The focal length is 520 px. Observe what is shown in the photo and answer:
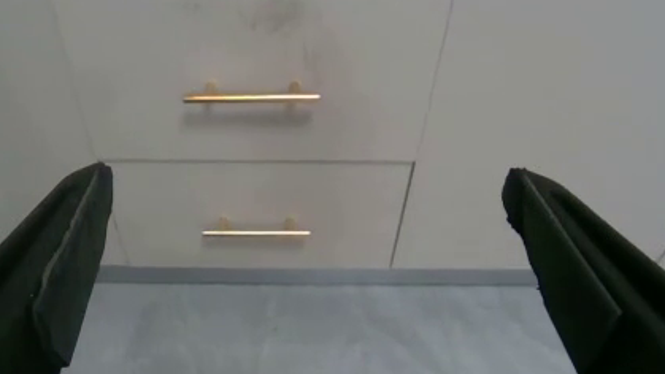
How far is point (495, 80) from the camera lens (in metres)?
0.603

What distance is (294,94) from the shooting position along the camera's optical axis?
1.903 feet

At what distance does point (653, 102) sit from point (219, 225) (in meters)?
0.558

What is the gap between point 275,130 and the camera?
62.5 cm

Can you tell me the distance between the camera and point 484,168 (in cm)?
69.7

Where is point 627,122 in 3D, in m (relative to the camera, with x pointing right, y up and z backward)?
(0.348, 0.076, -0.662)

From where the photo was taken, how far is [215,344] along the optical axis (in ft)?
2.487

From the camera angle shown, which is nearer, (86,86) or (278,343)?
(86,86)

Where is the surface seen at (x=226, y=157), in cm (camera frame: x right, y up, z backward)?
(-13.6, 3.7, -64.7)

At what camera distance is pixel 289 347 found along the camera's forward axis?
76.3 cm

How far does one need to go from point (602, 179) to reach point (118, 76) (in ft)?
2.052

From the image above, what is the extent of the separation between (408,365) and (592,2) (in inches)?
20.08

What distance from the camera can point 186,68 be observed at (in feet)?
1.828

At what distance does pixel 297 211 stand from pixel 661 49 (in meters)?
0.454

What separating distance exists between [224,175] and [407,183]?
240 mm

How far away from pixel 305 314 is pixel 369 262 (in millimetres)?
128

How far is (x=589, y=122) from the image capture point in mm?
658

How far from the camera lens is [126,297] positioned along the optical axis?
800 millimetres

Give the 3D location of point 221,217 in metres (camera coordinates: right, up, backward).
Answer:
(-0.158, -0.044, -0.722)
